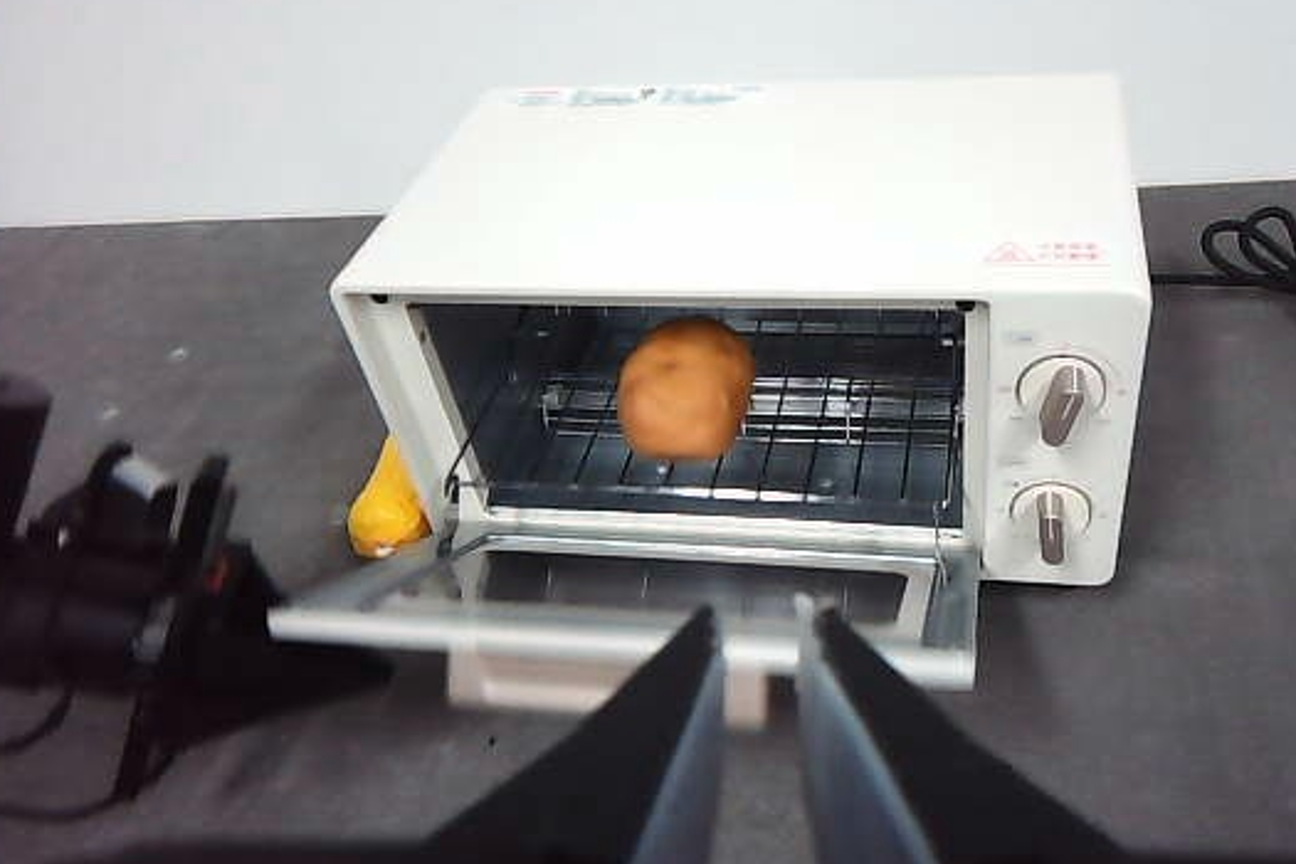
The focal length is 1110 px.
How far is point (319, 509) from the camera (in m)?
0.687
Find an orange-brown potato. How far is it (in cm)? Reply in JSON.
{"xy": [687, 381], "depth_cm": 52.2}
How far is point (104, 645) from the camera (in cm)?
43.7
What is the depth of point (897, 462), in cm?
63.3
